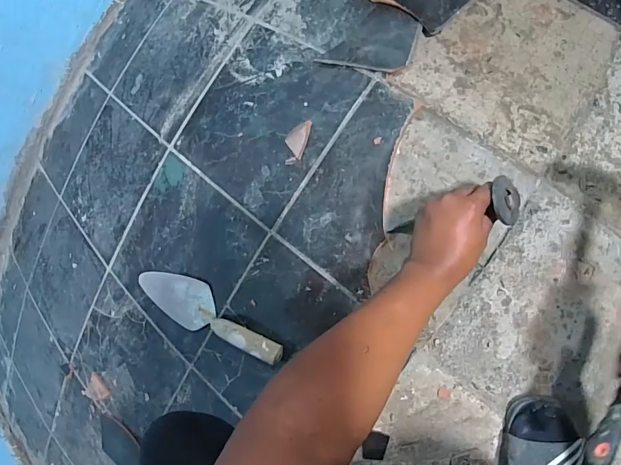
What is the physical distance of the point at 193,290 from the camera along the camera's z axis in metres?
0.751

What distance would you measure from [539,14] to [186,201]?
715 mm

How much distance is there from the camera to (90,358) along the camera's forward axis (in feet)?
2.924

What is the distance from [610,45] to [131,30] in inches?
42.45

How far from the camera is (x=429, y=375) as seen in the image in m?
0.579

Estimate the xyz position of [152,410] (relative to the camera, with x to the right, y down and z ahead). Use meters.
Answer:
(-0.341, 0.368, 0.798)

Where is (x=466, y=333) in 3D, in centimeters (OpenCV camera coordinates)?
(22.0, 14.5, 56.9)

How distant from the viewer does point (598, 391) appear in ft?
1.558

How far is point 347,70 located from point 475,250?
1.300 ft

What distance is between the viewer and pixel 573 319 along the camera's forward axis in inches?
19.85

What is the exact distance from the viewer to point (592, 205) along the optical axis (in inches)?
19.97

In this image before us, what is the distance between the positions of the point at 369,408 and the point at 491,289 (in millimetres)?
307

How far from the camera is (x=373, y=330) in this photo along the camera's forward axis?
376 millimetres

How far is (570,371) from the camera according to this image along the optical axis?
0.498 m

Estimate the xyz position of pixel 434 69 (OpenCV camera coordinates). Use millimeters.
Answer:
(192, -262, 622)

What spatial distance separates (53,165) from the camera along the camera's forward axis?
1045 mm
